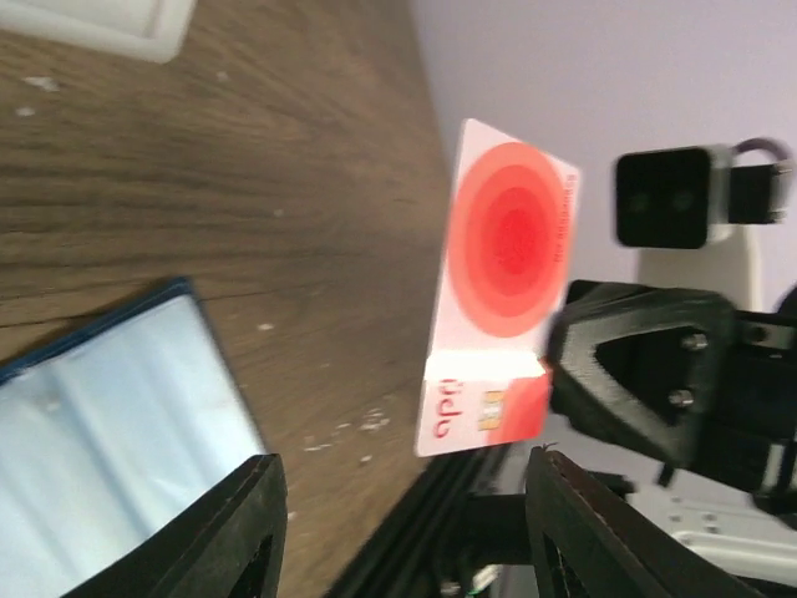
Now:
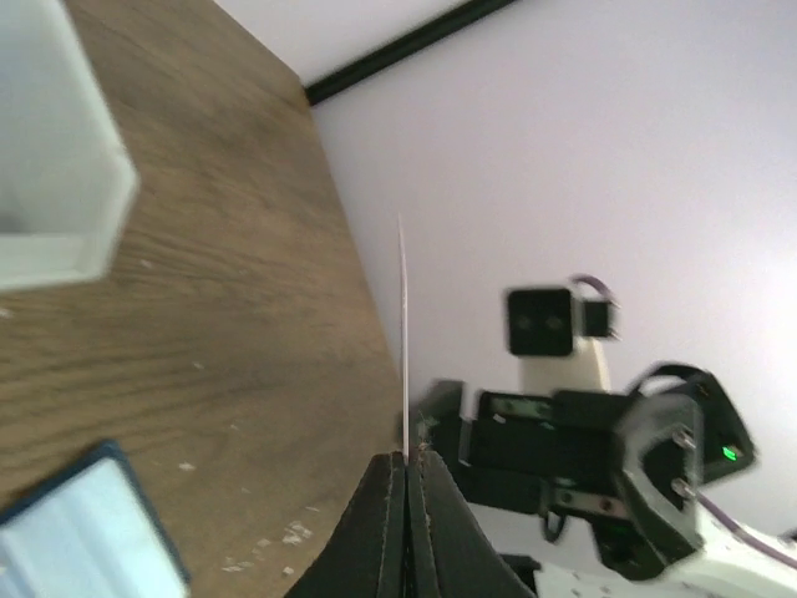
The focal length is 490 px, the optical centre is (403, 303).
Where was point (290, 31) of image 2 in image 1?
out of view
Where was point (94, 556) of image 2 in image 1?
[166, 410]
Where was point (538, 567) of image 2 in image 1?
[632, 489]
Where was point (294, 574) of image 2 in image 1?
[371, 464]
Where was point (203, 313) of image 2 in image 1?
[285, 154]
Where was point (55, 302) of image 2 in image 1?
[115, 92]
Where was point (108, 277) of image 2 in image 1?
[179, 80]
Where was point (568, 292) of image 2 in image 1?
moved
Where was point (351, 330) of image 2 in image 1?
[431, 214]
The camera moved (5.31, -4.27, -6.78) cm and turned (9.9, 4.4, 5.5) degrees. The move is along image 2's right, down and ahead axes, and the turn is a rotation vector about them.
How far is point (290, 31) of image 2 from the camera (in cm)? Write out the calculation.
In image 1: out of view, so can't triangulate
Depth: about 74.3 cm
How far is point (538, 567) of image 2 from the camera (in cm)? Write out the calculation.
In image 1: (632, 489)
Lens distortion: small
Without the rotation = (632, 489) rotated by (-9.9, -4.4, -5.5) degrees = (625, 562)
Shift in x = 625 - 538 = 87 px
Pixels from centre = 625 - 403 = 222 px
Depth = (focal length * move right - pixels from centre * move ahead) / shift = (490 * 5.31 - 222 * (-6.78)) / 87 = (2601.9 - (-1505.16)) / 87 = 4107.06 / 87 = 47.2 cm
